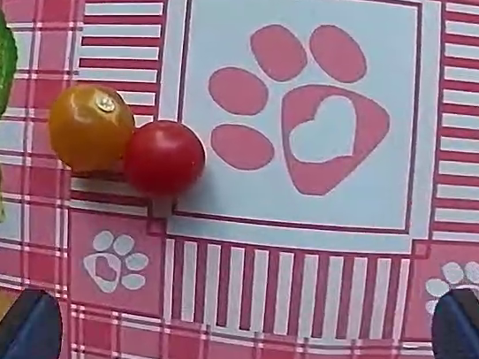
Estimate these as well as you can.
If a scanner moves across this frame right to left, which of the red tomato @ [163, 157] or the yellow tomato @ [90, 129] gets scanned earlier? The red tomato
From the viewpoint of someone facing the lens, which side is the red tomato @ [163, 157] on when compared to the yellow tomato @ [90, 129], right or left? Left
